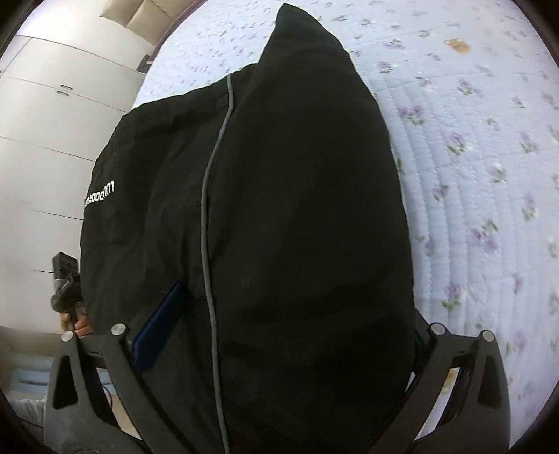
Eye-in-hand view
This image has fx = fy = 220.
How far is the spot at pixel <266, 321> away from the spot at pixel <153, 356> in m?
0.052
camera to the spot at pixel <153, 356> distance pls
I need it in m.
0.069
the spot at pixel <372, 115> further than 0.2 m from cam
no
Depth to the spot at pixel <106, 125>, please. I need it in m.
1.072
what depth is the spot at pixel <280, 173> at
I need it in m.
0.088
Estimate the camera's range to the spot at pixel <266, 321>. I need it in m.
0.083
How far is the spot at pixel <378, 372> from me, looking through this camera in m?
0.061
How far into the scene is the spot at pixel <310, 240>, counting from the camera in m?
0.079
